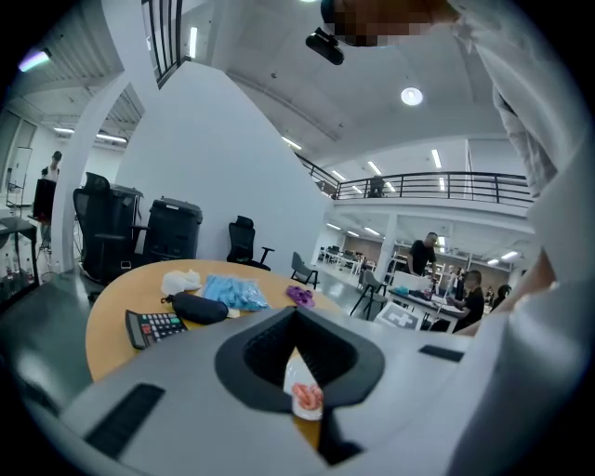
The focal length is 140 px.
(1) Depth reading at the spot at pixel (230, 284)? In metres, please.
Solution: Roughly 0.52 meters
(2) How far apart are the spot at pixel (290, 237) and the spot at pixel (323, 168) in real space, point to point? In metres, please.
Solution: Roughly 3.38 meters
(3) dist the spot at pixel (230, 284) to the spot at pixel (313, 151)? In metres, please.
Solution: Roughly 5.45 meters
(4) what depth is the spot at pixel (228, 283) at
In metres, please.
Solution: Roughly 0.52 meters
(5) For the spot at pixel (290, 237) and the spot at pixel (313, 151), whose distance to the camera is larger?
Solution: The spot at pixel (313, 151)
(6) Is it the spot at pixel (227, 280) or the spot at pixel (323, 168) that's farther from the camera?
Solution: The spot at pixel (323, 168)
(7) How distant is the spot at pixel (227, 280) from the spot at pixel (228, 283)? In metres, please.
Solution: Roughly 0.02 meters
